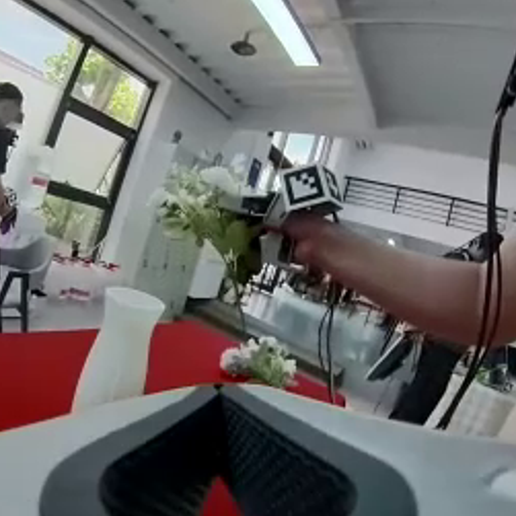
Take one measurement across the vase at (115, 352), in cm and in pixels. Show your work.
Physical size ≈ 7.0 cm
Edge pixels: (93, 346), (147, 361)
Size in the image = √((147 − 93)² + (361 − 346)²) = 56 px
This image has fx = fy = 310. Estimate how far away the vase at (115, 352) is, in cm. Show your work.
Distance = focal length × physical size / size in the image = 310 × 7.0 / 56 = 38.8 cm
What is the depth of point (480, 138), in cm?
250.1
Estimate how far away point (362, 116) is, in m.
3.14
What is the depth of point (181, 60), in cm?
316.5
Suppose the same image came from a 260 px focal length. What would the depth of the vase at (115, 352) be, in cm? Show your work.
Distance = focal length × physical size / size in the image = 260 × 7.0 / 56 = 32.5 cm
